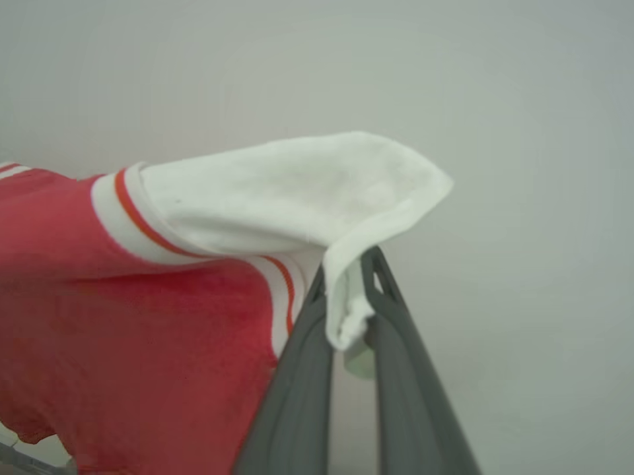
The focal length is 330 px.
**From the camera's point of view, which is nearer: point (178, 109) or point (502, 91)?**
Point (502, 91) is nearer the lens.

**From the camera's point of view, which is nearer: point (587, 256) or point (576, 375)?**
Point (587, 256) is nearer the lens.

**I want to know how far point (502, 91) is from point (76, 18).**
The distance is about 30.8 centimeters.

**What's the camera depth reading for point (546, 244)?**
Roughly 22.2 centimeters.

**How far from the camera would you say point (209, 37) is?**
22.6 centimeters.

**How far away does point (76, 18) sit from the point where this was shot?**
That's 24.2 centimeters.

